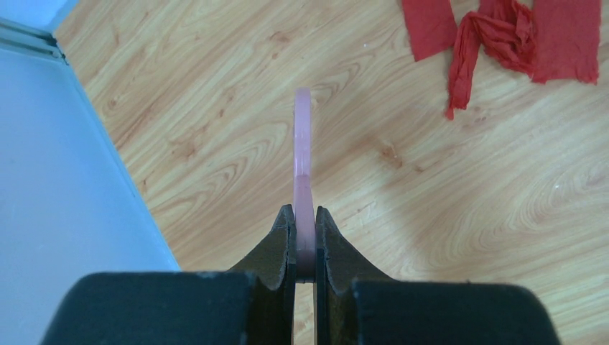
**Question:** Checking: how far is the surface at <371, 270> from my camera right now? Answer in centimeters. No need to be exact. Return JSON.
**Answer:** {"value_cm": 8}

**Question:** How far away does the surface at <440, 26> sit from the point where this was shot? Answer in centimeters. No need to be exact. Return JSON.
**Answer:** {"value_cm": 30}

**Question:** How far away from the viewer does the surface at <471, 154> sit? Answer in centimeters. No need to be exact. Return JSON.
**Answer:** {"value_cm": 30}

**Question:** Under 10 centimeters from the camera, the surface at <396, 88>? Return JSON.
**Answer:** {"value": false}

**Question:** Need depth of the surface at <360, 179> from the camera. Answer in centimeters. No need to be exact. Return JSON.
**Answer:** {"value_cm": 34}

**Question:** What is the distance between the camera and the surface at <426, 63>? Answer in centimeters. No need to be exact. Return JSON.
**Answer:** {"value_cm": 30}

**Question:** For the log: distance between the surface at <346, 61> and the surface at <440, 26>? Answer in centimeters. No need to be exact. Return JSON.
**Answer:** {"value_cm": 10}

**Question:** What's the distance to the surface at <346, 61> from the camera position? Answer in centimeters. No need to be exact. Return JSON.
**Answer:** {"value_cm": 33}

